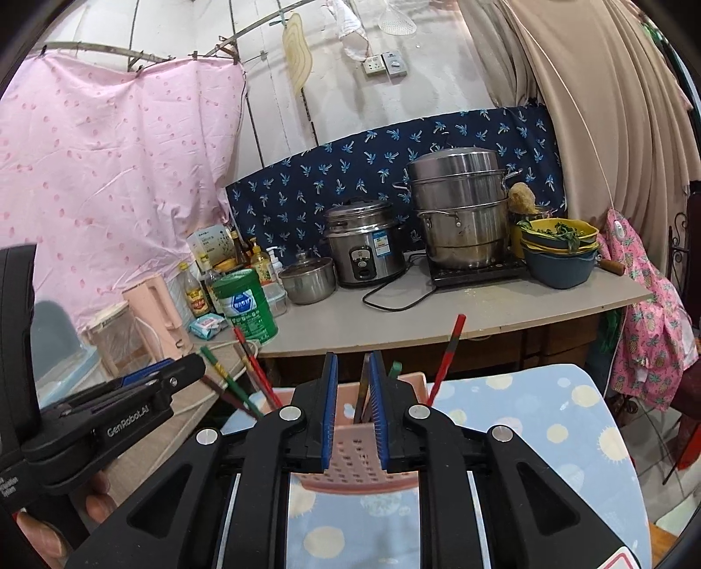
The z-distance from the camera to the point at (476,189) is 59.5 cm.
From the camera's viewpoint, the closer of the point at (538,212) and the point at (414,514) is the point at (414,514).
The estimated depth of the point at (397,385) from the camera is 9.7 cm.
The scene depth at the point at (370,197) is 102.1 cm.
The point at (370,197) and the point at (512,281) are 62.1 cm apart.
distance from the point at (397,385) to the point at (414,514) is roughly 27.3 cm
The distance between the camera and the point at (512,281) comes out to 66.3 cm.
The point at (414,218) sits 103.1 cm from the camera.
